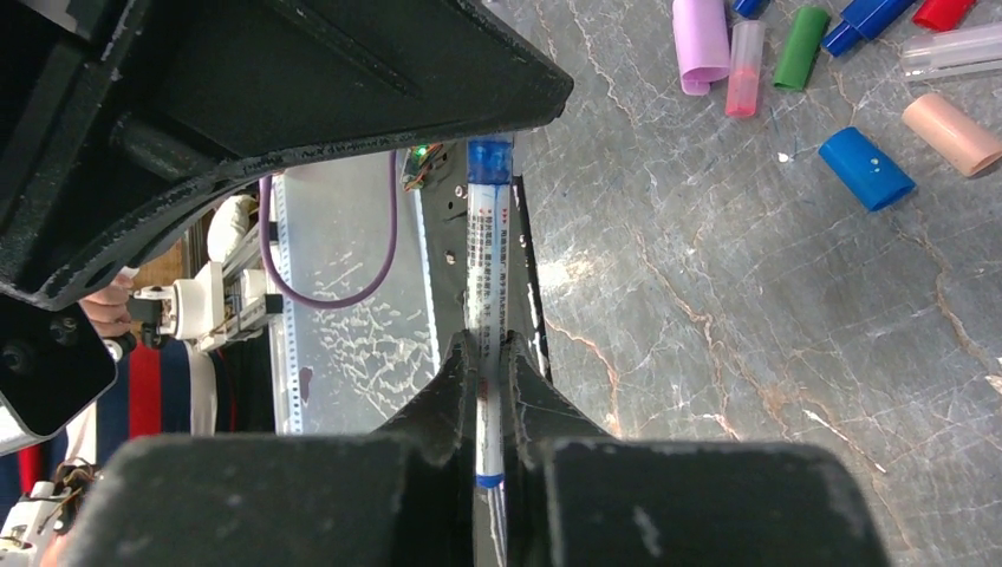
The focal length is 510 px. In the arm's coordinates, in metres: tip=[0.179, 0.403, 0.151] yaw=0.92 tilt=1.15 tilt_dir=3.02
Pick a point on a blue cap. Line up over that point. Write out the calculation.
Blue cap: at (860, 164)
Going straight down, the gripper lands at: (717, 324)
Error right in the picture: about 0.063 m
Error up in the picture: about 0.063 m
Picture right, in the arm's axes = (cos(yaw), sin(yaw)) = (cos(0.92), sin(0.92)) = (0.606, 0.796)
Picture up, in the arm's axes = (-sin(yaw), cos(yaw)) = (-0.796, 0.606)
Move = error right * picture right + error up * picture up = 0.063 * (0.606, 0.796) + 0.063 * (-0.796, 0.606) = (-0.012, 0.088) m
Target = tip + move = (0.179, 0.403) + (-0.012, 0.088) = (0.167, 0.491) m
Length of the move = sqrt((-0.012)^2 + 0.088^2) = 0.089 m
Lined up before moving (within 0.02 m)? 0.089 >= 0.02, so no
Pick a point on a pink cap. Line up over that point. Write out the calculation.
Pink cap: at (701, 44)
Going straight down, the gripper lands at: (717, 324)
Error right in the picture: about 0.004 m
Error up in the picture: about 0.128 m
Picture right, in the arm's axes = (cos(yaw), sin(yaw)) = (cos(0.92), sin(0.92)) = (0.606, 0.796)
Picture up, in the arm's axes = (-sin(yaw), cos(yaw)) = (-0.796, 0.606)
Move = error right * picture right + error up * picture up = 0.004 * (0.606, 0.796) + 0.128 * (-0.796, 0.606) = (-0.099, 0.081) m
Target = tip + move = (0.179, 0.403) + (-0.099, 0.081) = (0.080, 0.484) m
Length of the move = sqrt((-0.099)^2 + 0.081^2) = 0.128 m
Lined up before moving (within 0.02 m)? 0.128 >= 0.02, so no
